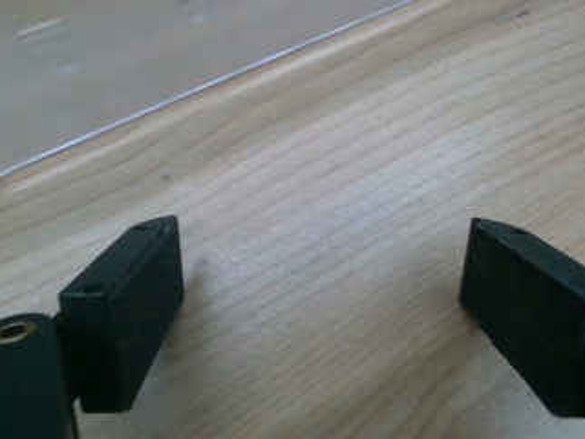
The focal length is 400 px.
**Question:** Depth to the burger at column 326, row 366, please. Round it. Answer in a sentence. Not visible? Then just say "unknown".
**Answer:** unknown

